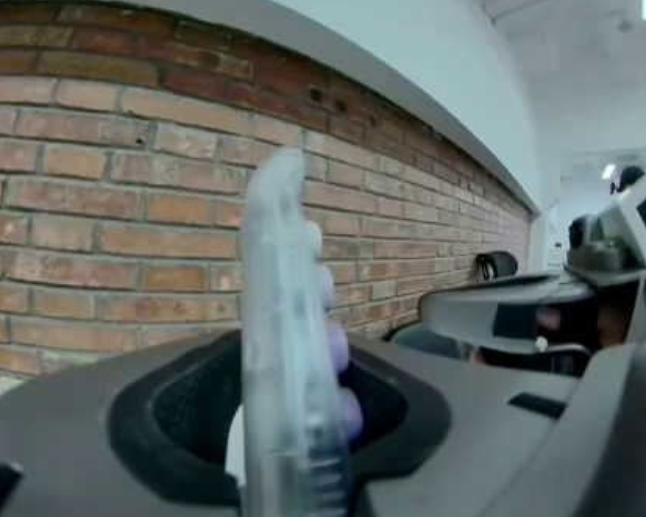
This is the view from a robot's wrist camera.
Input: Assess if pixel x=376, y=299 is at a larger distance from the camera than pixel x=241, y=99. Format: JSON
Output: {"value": true}
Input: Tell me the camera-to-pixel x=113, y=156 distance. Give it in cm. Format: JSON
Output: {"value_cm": 24.7}
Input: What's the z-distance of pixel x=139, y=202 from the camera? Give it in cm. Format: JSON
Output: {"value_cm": 28.7}
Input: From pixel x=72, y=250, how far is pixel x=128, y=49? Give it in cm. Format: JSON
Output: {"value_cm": 35.6}
